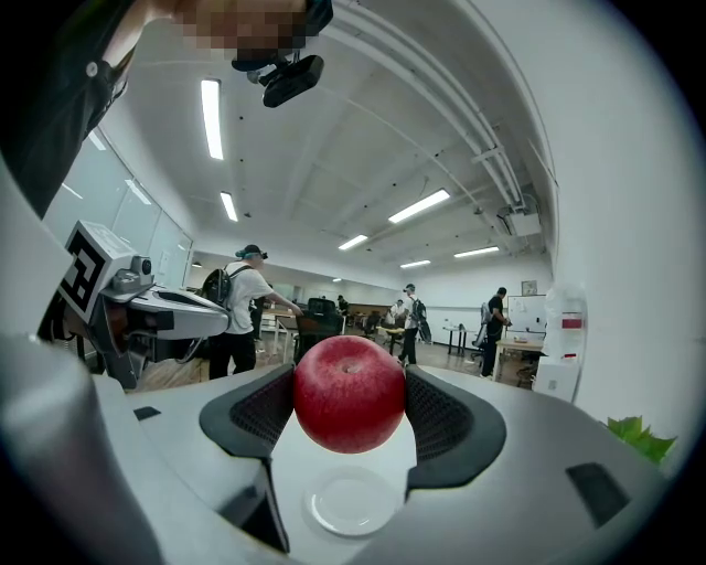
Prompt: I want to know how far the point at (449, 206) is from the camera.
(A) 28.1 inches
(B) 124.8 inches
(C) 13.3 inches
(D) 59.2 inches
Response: B

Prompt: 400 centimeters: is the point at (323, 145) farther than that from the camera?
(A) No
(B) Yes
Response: A

